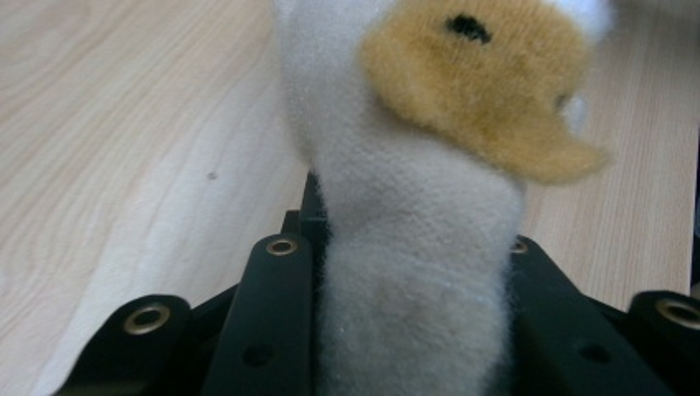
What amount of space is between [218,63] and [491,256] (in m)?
0.186

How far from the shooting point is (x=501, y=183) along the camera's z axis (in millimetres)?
63

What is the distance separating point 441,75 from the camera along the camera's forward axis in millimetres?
60

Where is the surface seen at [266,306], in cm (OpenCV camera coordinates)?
(-1.5, 1.9, 6.2)

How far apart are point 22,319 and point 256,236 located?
0.303 ft

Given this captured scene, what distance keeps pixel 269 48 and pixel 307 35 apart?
14.7cm

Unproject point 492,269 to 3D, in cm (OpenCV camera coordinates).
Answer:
(2.6, 1.3, 6.4)

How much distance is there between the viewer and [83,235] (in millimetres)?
152

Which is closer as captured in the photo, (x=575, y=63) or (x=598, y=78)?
(x=575, y=63)

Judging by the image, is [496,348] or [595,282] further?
[595,282]

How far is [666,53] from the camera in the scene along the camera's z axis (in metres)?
0.252

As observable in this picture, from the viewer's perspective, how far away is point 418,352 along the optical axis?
0.201ft

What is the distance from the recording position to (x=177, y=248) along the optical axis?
155 millimetres

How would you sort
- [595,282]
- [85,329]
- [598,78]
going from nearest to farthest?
[85,329] → [595,282] → [598,78]

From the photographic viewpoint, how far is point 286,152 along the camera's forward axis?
18.1 cm

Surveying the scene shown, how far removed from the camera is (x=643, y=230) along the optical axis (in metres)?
0.191

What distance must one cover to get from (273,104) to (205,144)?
0.041m

